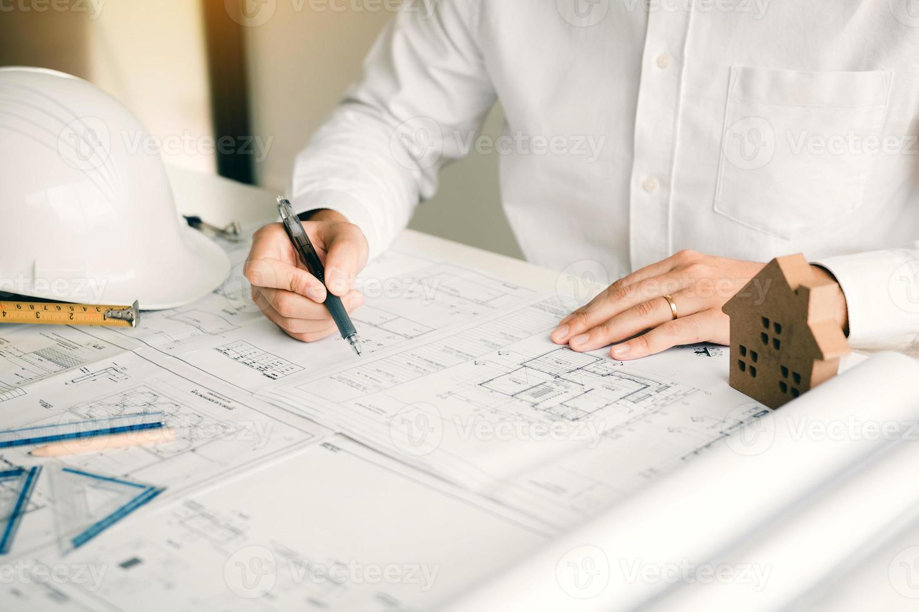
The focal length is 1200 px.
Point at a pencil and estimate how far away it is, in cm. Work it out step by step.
Position in the image: (105, 442)
Opposite edges: (29, 453), (174, 433)
Size in the image = sqrt((174 - 29)**2 + (453 - 433)**2) = 146 px
Physical size ~ 8.5 cm
Distance = focal length * physical size / size in the image = 1200 * 8.5 / 146 = 69.9 cm
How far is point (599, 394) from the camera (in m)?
0.748
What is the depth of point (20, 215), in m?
0.850
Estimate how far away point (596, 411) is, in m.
0.728
